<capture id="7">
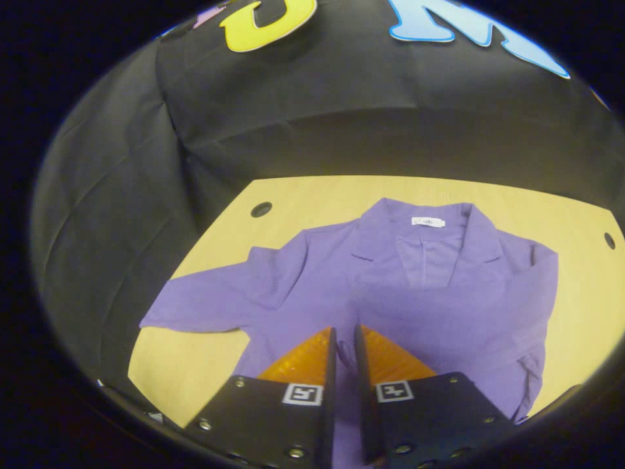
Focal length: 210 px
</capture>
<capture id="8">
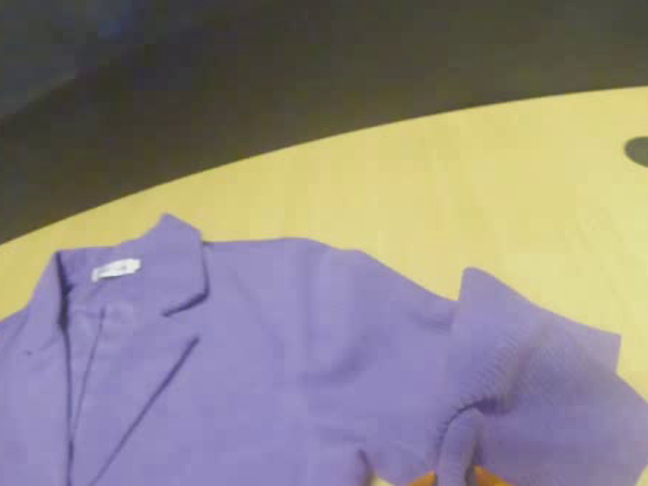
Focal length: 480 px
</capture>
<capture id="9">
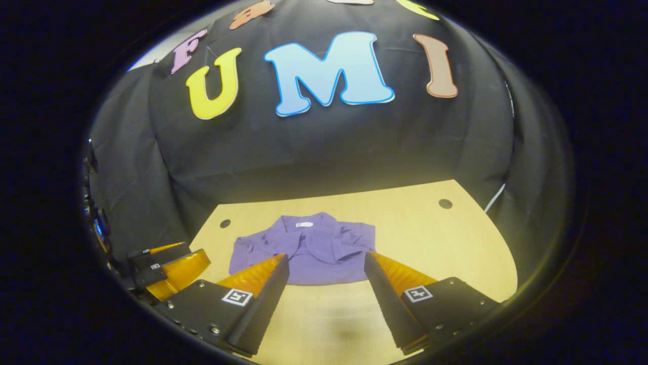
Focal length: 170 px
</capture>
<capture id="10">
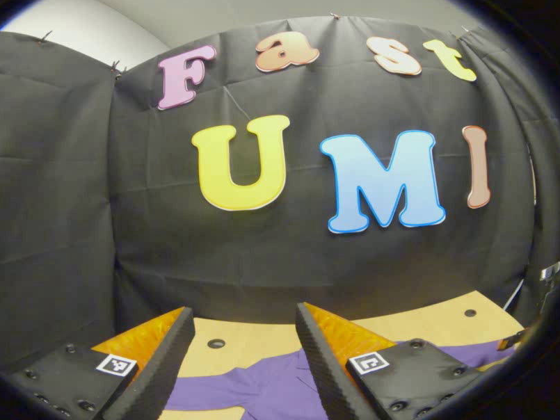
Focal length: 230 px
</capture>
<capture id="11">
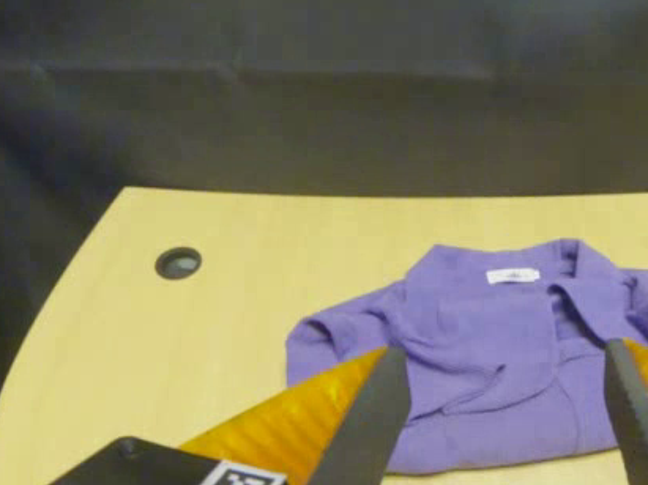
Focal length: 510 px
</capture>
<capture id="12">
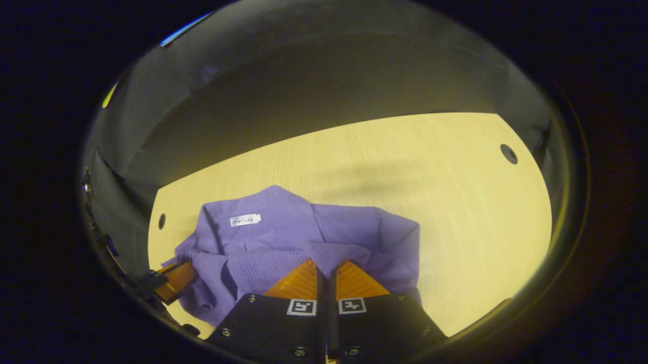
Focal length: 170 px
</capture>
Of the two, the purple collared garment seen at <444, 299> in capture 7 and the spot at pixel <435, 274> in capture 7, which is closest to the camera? purple collared garment seen at <444, 299> in capture 7
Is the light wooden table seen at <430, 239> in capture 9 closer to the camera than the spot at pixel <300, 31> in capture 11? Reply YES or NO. YES.
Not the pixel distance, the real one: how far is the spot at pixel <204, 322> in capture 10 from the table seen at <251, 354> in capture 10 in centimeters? 27.5
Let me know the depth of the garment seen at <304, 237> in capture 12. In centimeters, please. 18.1
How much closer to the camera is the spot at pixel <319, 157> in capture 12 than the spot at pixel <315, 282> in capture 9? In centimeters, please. 4.5
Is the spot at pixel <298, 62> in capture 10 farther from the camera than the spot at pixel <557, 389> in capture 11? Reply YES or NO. YES.
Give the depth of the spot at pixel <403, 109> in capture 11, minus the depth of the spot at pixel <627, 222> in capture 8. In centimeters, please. 25.9
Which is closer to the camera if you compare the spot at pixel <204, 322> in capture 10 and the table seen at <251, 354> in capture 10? table seen at <251, 354> in capture 10
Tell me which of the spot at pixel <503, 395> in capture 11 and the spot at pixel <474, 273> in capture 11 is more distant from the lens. spot at pixel <474, 273> in capture 11
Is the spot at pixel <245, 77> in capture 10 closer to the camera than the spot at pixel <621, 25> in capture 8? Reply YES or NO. NO.
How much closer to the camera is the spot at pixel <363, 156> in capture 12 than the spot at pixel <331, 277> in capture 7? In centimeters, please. 4.2
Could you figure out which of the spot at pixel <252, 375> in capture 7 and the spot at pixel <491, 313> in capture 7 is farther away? spot at pixel <252, 375> in capture 7
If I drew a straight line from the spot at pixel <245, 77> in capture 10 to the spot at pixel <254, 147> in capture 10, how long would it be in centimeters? 35.8
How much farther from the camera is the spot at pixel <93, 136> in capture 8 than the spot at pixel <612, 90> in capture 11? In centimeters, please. 8.0
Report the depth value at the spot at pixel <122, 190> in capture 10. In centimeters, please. 82.3
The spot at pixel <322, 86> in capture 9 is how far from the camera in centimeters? 40.0
